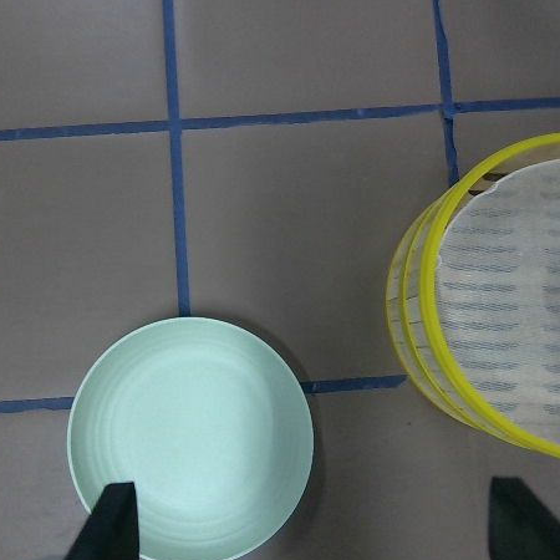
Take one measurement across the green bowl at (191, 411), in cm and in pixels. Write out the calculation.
Actual span ≈ 20.1 cm
Edges: (98, 359), (286, 520)
Apparent span = √((286 - 98)² + (520 - 359)²) = 248 px
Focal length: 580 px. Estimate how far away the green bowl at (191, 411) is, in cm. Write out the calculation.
Depth = focal length · actual span / apparent span = 580 · 20.1 / 248 = 47.0 cm
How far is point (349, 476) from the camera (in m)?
0.49
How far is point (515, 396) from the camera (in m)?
0.41
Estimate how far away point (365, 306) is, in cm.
50.5
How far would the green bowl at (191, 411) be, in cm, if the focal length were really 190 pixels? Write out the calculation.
Depth = focal length · actual span / apparent span = 190 · 20.1 / 248 = 15.4 cm
